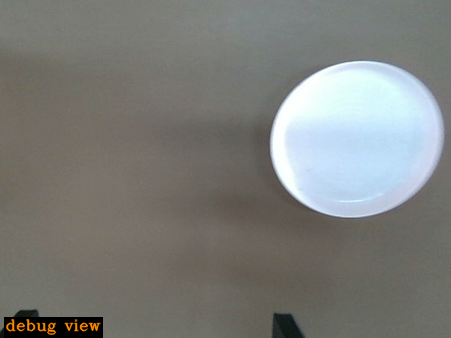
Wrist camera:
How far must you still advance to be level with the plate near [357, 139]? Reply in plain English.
For the fingertips to be even with the plate near [357, 139], the arm must advance 31.3 centimetres.

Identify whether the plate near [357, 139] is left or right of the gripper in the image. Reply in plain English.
Relative to my fingers, the plate near [357, 139] is on my right.

